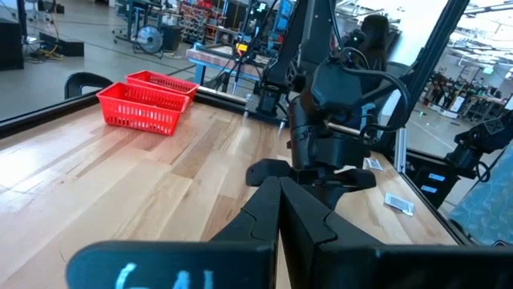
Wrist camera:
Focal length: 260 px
- What is the separation between the fingertips and the red basket near (139,107)? A rough figure will do.
- Roughly 0.45 metres
